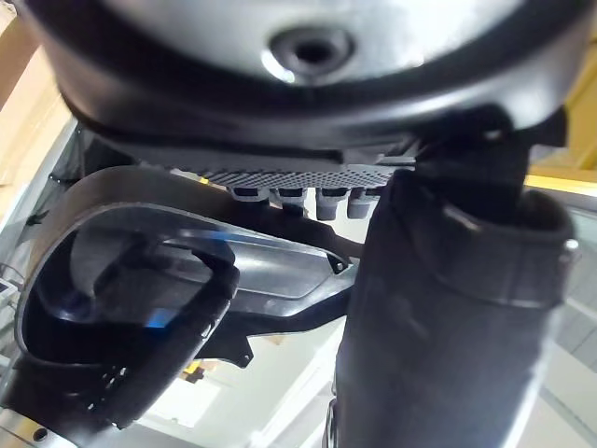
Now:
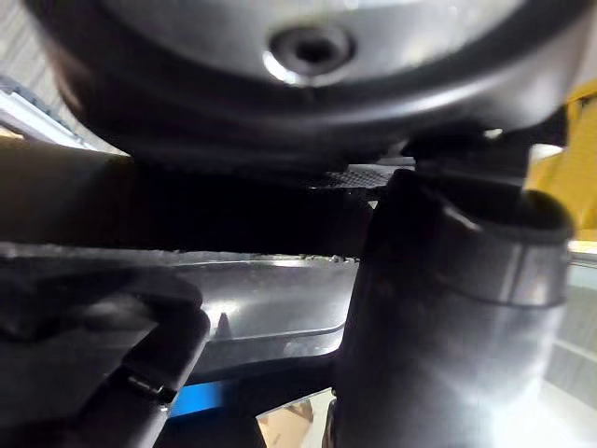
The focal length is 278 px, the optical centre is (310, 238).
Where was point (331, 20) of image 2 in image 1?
moved
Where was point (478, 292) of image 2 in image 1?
on the gripper
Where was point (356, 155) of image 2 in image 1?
on the gripper
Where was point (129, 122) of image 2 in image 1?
on the gripper
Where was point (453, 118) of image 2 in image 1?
on the gripper
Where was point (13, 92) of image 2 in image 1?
out of view
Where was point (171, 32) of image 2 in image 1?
on the gripper
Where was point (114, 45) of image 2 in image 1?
on the gripper
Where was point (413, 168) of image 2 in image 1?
on the gripper
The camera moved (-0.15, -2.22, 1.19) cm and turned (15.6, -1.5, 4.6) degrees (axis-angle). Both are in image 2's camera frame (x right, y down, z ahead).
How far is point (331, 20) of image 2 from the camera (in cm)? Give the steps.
In image 1: it moved, so can't triangulate
Depth by eye ~ 4.0 cm
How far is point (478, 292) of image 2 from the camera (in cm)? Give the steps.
In image 1: it moves with the camera, so can't triangulate
Depth by eye ~ 4.9 cm
